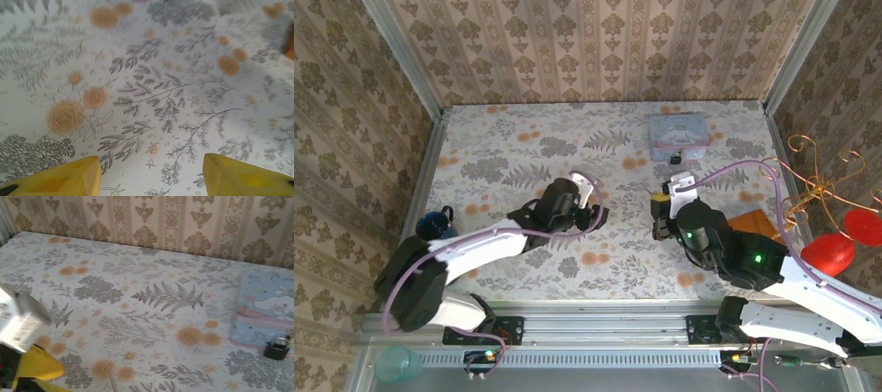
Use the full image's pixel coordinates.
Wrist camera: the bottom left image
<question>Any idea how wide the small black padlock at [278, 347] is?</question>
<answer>Around 31 millimeters.</answer>
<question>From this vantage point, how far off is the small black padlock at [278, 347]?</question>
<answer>Around 417 millimeters.</answer>
